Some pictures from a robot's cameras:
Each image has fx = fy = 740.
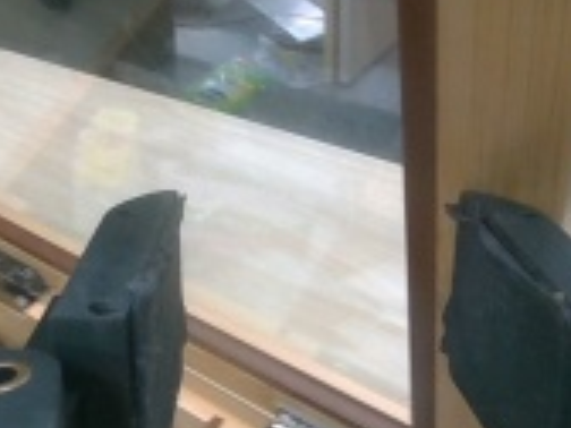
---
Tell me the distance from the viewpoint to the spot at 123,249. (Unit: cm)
8.2

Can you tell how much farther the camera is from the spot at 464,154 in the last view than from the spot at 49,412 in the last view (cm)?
3.0

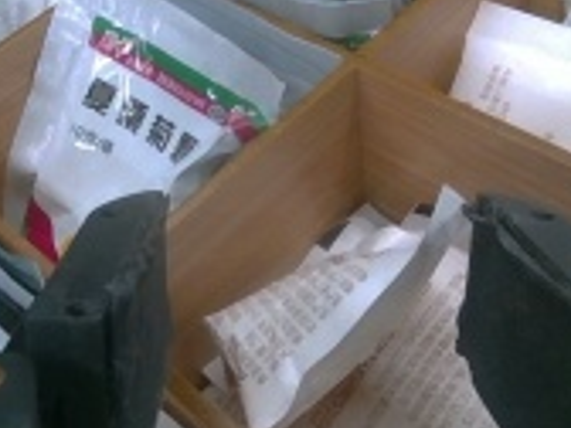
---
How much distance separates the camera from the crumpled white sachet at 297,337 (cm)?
11.6

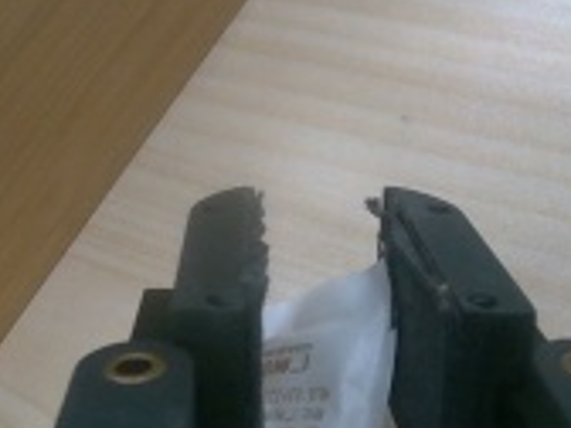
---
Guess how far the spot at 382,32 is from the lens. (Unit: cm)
17.2

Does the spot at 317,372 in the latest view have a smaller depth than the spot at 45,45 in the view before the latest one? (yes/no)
Yes

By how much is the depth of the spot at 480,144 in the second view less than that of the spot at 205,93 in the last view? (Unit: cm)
3.6

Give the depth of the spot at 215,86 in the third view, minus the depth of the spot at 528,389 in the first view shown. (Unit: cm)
9.5

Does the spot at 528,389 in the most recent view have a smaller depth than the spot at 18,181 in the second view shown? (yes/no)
Yes

